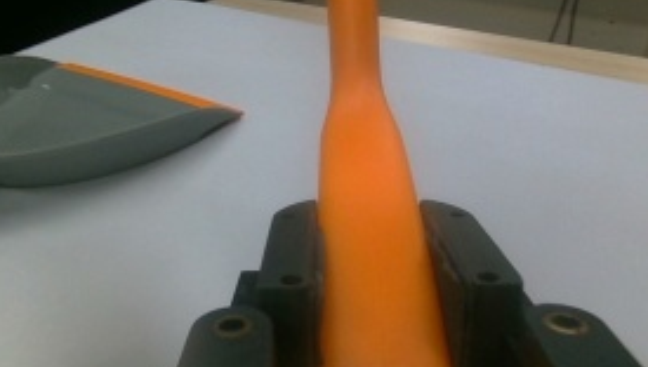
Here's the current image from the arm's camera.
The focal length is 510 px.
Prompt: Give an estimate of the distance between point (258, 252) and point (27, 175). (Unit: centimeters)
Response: 13.2 cm

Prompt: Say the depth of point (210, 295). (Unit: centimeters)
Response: 20.2 cm

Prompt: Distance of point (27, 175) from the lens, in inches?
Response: 10.1 in

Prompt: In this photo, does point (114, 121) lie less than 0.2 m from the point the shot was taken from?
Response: nope

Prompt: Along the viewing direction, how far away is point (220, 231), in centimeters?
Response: 23.3 cm

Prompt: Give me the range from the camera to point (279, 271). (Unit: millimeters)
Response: 81 mm

